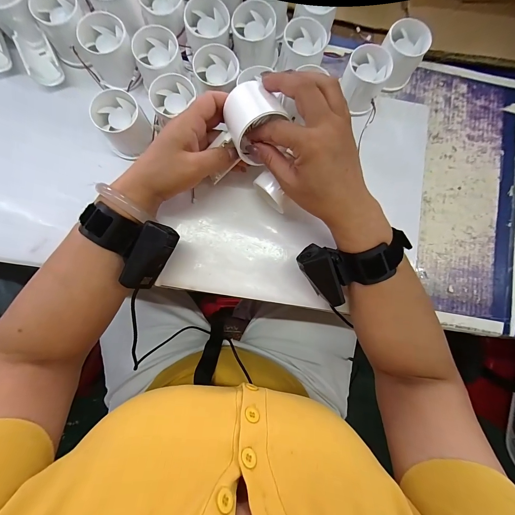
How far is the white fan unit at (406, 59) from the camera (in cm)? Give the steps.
Endpoints: (425, 23), (383, 89)
Real span ~ 9.8 cm
Span in the image = sqrt((425 - 383)**2 + (89 - 23)**2) = 78 px
Focal length ~ 250 px
Distance from the camera = focal length * real span / span in the image = 250 * 9.8 / 78 = 31.4 cm
